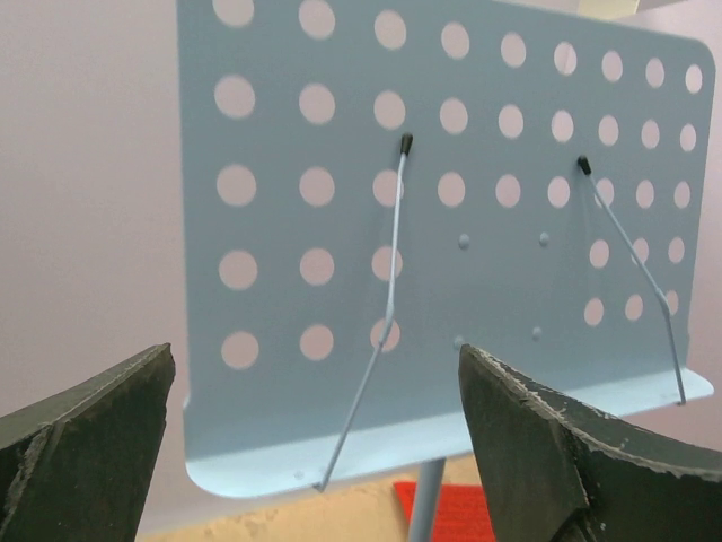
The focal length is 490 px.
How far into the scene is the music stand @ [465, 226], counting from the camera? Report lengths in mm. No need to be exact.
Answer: About 301 millimetres.
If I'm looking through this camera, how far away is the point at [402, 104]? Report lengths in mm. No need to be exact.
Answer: About 273 millimetres.
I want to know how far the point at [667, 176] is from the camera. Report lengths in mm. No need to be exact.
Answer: About 371 millimetres.
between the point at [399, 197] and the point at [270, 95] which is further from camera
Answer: The point at [399, 197].
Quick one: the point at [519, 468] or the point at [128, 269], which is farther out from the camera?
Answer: The point at [128, 269].
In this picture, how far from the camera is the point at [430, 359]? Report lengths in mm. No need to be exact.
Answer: About 303 millimetres.
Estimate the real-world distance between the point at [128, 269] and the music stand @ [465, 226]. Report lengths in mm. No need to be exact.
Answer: About 547 millimetres.
